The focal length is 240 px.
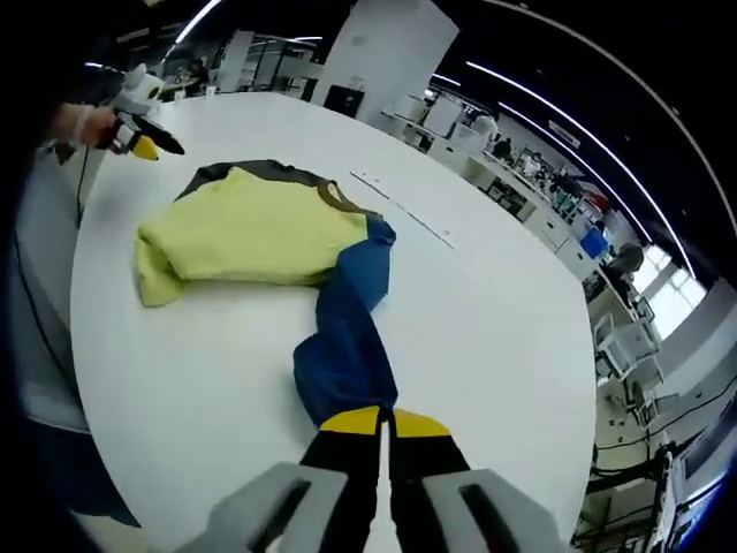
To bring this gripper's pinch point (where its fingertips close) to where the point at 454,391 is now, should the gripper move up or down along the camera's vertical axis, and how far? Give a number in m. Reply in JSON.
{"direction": "down", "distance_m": 0.044}

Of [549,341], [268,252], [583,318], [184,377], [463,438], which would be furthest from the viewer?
[583,318]

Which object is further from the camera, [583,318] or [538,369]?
[583,318]

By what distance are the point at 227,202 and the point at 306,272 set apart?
0.18 metres

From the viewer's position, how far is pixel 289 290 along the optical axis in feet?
0.77

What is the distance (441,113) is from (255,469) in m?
2.63

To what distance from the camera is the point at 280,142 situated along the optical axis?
1.665 ft

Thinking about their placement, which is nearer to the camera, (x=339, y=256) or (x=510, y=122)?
(x=339, y=256)

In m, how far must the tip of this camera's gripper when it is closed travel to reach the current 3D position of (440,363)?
0.13

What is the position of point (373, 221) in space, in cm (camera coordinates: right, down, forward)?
(-1.2, -11.0, 35.5)

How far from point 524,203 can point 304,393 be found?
493.5 centimetres

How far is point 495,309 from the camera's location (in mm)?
356

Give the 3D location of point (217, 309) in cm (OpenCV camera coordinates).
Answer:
(-15.2, 1.3, 18.8)

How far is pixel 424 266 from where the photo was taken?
352 millimetres

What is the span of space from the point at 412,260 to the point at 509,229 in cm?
52.0

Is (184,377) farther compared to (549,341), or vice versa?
(549,341)

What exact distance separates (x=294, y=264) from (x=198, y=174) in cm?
30.8

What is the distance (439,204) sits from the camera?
55.8 cm

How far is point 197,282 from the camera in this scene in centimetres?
19.3

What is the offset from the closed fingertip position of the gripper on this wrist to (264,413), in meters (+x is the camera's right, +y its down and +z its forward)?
(-0.099, 0.033, 0.025)

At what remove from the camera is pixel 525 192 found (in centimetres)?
194.4

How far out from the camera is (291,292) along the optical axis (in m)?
0.23

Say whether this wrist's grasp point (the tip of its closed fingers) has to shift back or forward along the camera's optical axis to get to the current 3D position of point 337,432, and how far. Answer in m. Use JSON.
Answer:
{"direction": "back", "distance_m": 0.047}

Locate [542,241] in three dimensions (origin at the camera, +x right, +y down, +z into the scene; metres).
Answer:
(1.444, -0.480, 1.793)

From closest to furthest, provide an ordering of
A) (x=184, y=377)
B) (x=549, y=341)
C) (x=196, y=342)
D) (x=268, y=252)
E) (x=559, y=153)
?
(x=184, y=377), (x=196, y=342), (x=268, y=252), (x=549, y=341), (x=559, y=153)

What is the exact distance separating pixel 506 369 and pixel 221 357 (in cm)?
31.9

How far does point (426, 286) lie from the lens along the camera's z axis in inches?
12.76
